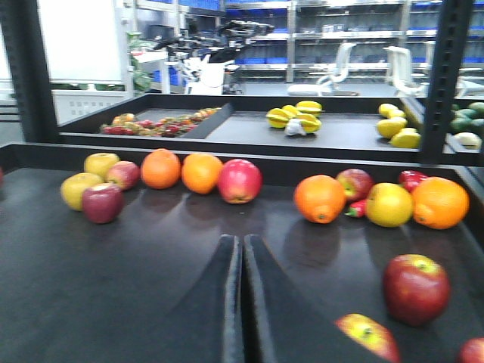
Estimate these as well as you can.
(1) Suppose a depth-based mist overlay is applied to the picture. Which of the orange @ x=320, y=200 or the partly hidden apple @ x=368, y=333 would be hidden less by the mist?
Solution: the partly hidden apple
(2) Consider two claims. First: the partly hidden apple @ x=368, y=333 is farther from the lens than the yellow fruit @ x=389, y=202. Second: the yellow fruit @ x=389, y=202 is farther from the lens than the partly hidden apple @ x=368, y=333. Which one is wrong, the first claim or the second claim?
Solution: the first claim
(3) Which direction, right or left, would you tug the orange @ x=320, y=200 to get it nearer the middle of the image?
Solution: left
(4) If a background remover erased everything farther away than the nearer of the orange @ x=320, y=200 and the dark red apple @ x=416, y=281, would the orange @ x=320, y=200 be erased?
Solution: yes
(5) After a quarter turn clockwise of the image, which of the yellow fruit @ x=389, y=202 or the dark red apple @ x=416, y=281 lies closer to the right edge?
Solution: the yellow fruit
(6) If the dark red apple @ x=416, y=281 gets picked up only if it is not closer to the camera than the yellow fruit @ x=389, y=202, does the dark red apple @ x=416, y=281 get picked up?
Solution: no
